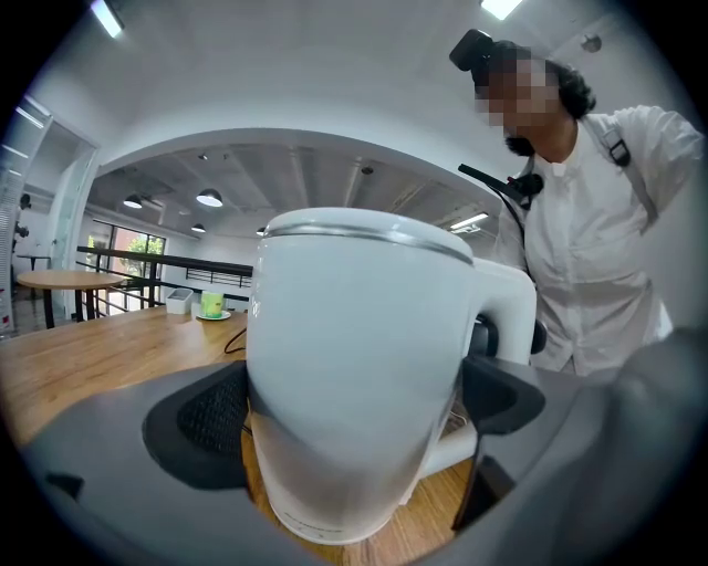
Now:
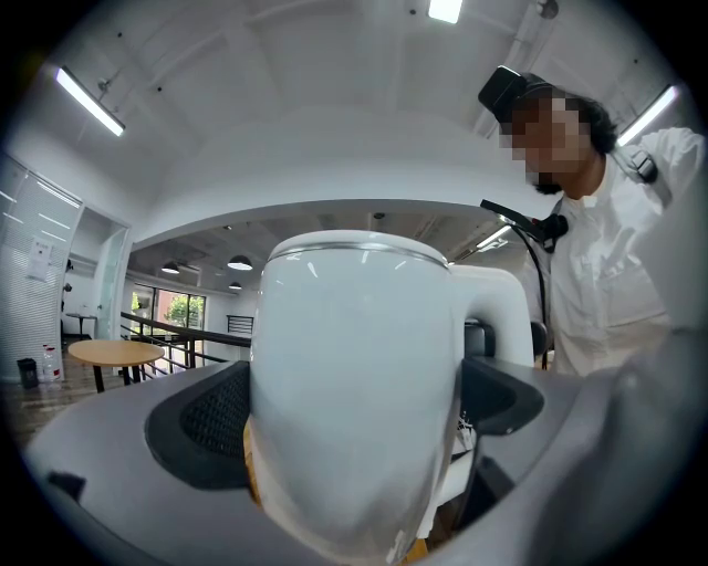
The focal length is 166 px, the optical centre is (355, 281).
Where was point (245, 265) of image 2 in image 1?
[213, 199]
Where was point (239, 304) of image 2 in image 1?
[199, 250]
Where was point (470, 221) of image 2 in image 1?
[451, 202]
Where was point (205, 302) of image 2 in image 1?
[164, 245]
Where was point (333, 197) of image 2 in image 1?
[333, 132]
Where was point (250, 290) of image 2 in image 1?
[213, 234]
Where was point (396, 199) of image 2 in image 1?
[394, 150]
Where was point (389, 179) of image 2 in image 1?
[391, 131]
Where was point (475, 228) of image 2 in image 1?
[453, 210]
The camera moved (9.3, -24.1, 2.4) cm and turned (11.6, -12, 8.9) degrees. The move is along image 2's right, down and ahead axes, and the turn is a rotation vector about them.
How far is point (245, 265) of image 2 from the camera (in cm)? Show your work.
In image 1: (213, 199)
Lens distortion: too large to triangulate
Estimated depth ≈ 316.0 cm
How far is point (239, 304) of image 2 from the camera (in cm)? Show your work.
In image 1: (199, 250)
Lens distortion: too large to triangulate
Estimated depth ≈ 703.7 cm
